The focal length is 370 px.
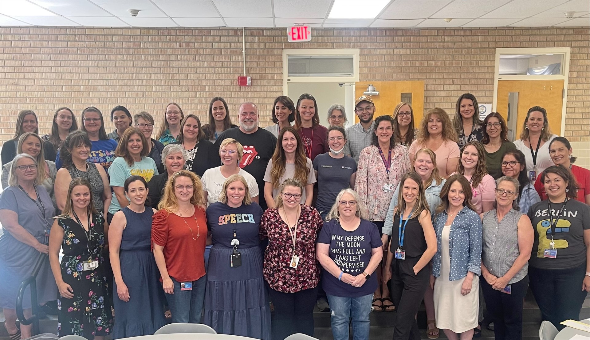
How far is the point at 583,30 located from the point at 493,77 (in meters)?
1.75

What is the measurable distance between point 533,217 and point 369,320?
1562 mm

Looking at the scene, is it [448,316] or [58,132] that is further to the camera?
[58,132]

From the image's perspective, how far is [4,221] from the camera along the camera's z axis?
2.88 meters

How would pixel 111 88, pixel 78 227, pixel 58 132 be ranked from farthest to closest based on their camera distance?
1. pixel 111 88
2. pixel 58 132
3. pixel 78 227

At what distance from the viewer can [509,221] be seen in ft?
9.36

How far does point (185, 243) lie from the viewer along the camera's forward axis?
8.90 feet

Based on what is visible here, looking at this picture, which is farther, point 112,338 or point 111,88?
point 111,88

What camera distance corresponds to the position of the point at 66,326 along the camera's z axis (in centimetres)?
271

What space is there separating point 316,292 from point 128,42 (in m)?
5.46

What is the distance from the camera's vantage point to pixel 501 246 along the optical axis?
9.37 ft

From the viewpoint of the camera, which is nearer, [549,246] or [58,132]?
[549,246]

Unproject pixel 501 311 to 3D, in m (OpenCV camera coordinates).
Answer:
(1.64, 1.12, 2.94)

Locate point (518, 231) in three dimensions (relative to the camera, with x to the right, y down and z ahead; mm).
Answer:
(1701, 470, 2826)

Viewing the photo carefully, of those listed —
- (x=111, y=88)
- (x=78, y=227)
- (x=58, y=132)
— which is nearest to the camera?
(x=78, y=227)

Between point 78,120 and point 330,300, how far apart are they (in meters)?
5.94

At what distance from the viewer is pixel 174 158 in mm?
3184

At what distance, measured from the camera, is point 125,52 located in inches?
248

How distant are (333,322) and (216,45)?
503 centimetres

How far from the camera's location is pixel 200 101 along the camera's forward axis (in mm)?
6441

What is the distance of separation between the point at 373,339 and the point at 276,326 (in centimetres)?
97

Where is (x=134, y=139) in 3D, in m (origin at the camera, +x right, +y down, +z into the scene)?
(-1.41, -0.27, 3.27)

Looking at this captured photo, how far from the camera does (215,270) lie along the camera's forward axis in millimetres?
2809
